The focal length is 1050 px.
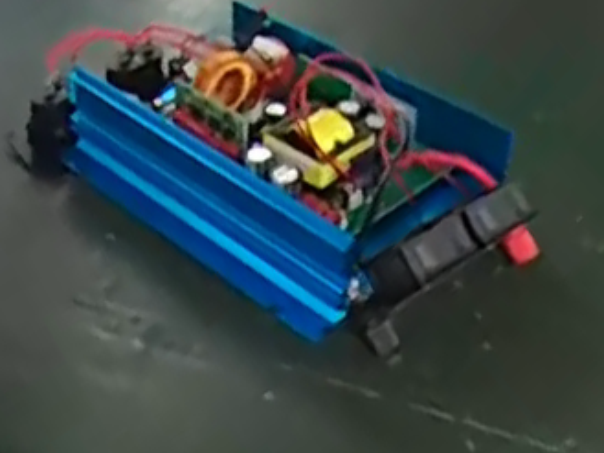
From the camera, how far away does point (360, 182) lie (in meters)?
0.563

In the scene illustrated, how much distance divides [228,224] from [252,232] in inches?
0.73

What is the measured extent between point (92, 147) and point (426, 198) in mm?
200

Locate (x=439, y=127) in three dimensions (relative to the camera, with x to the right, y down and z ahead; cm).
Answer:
(7.7, -5.6, 59.5)

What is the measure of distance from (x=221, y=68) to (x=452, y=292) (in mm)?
181

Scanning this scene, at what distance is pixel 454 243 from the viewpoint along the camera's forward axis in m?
0.492

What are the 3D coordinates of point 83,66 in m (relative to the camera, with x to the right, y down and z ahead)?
(-0.132, -0.097, 0.621)

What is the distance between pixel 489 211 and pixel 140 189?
0.201 m

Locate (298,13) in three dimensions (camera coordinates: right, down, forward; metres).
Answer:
(-0.004, -0.232, 1.135)

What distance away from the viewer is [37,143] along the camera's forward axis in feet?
2.089

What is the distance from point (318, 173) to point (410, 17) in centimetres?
64.7

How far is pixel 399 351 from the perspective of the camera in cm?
51.1

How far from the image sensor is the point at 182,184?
1.867 feet

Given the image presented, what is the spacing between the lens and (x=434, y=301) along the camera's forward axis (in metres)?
0.551

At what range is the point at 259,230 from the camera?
0.549 m

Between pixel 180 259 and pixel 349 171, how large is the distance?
4.50 inches

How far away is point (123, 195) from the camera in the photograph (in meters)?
0.603

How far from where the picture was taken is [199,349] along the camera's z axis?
0.504 metres

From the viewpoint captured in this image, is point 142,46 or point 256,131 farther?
point 142,46
